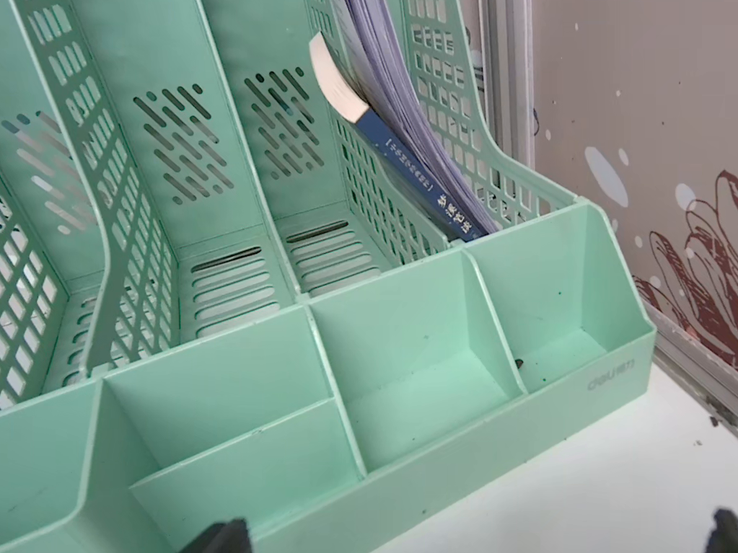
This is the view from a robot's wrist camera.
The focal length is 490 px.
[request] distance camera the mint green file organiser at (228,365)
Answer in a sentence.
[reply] I'd estimate 23.2 centimeters.
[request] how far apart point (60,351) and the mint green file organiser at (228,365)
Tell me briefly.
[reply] 22.3 centimeters or so.
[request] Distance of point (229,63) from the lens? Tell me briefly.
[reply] Close to 42.1 centimeters.
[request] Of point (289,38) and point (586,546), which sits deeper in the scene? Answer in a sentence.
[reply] I'd go with point (289,38).
